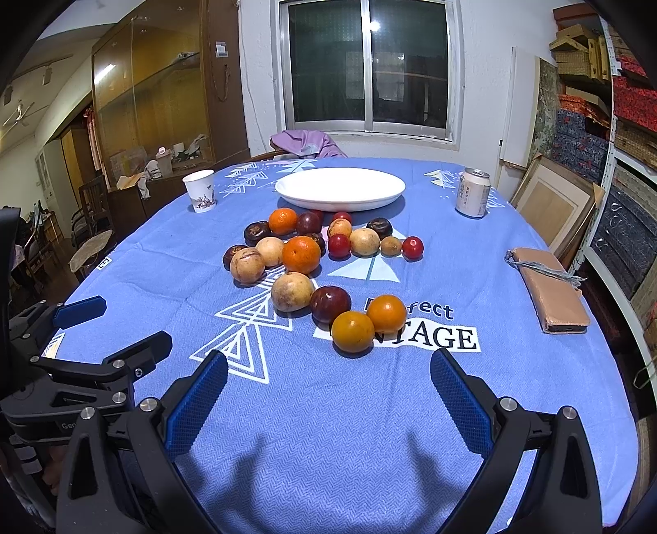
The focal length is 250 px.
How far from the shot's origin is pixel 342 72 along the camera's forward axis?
123.3 centimetres

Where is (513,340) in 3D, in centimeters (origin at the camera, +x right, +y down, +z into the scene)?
(19.8, 6.6, 21.6)

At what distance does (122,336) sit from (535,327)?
0.508 meters

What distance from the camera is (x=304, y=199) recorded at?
39.3 cm

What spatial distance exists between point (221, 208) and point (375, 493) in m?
0.561

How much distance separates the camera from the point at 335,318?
224mm

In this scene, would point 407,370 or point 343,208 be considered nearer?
point 407,370

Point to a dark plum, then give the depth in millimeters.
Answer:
(329,304), 235 millimeters

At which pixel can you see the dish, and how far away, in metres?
(340,189), 0.527 metres

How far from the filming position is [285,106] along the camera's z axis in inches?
55.46

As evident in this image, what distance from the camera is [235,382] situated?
20.0 cm

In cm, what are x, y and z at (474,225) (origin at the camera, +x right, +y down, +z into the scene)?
(27.0, -10.3, 41.3)

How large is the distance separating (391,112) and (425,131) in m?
0.258

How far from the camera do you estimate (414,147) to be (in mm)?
1367

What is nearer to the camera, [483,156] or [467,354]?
[467,354]

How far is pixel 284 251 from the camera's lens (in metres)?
0.298

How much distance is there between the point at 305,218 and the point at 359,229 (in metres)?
0.083

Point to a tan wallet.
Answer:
[550, 287]

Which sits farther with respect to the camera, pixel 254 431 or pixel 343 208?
pixel 343 208

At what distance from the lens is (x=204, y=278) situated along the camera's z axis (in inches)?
12.51
